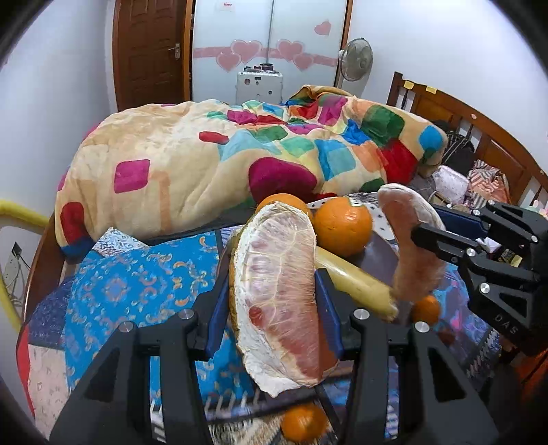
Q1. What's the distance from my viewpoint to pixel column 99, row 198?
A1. 14.3 in

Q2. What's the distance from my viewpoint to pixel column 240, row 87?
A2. 53.4 in

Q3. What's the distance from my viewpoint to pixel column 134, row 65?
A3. 56.6 in

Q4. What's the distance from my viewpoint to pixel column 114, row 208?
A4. 14.0 in

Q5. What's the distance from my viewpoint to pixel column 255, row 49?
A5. 55.4 in

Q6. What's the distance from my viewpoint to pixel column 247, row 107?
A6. 34.4 in

